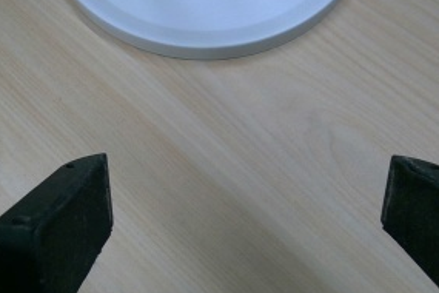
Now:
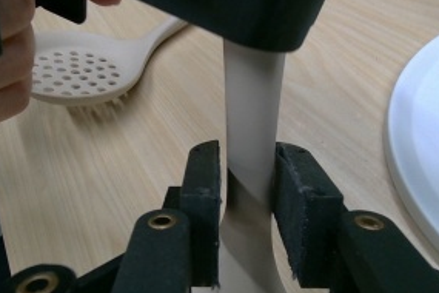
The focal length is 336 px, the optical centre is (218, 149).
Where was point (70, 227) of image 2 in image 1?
out of view
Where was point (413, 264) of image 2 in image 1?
on the gripper
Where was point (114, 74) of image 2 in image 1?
out of view
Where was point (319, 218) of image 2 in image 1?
on the gripper
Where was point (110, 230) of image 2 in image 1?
out of view
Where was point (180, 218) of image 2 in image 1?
on the gripper
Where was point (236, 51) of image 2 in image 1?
out of view
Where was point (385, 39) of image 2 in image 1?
out of view
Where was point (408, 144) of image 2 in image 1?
out of view
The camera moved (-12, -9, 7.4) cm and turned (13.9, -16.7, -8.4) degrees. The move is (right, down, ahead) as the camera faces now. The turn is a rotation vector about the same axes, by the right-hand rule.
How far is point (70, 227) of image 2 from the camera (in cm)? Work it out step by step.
Same point in image 1: out of view, so can't triangulate
Estimated depth: about 21.9 cm
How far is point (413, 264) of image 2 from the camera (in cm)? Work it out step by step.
Same point in image 1: it moves with the camera, so can't triangulate
Estimated depth: about 5.9 cm
